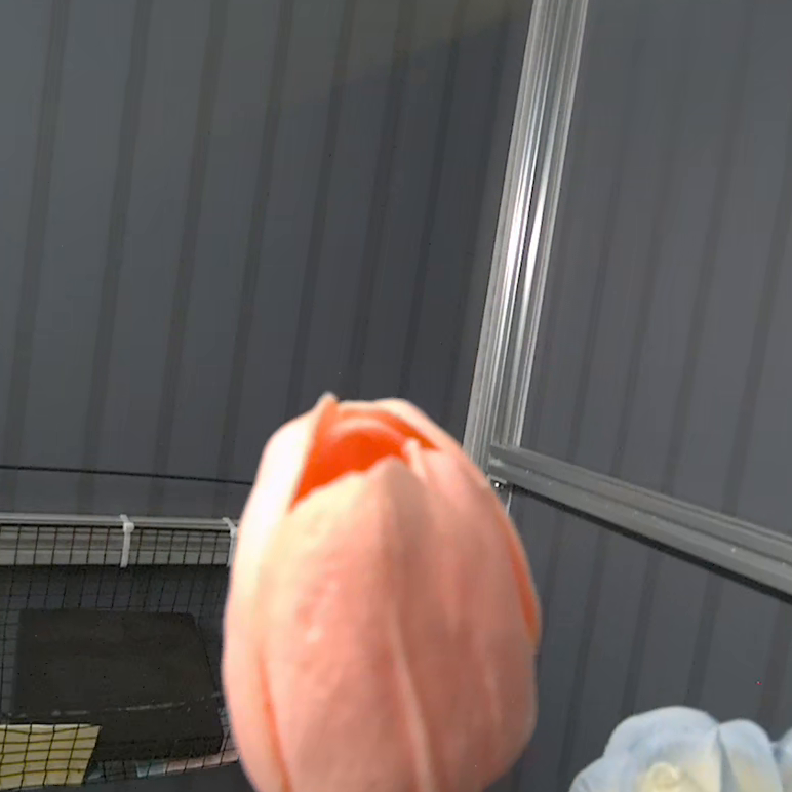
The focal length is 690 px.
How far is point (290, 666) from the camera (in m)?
0.07
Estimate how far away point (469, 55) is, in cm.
69.4
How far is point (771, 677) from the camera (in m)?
0.48
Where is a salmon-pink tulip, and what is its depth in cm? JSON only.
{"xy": [381, 595], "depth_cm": 7.0}
